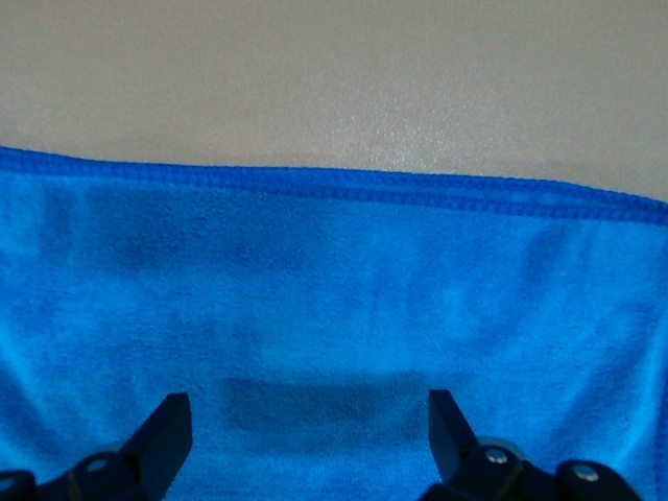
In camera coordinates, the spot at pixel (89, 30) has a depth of 13.9 cm.
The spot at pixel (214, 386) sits 15.7 cm from the camera.
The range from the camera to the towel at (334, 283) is 15.0 cm.
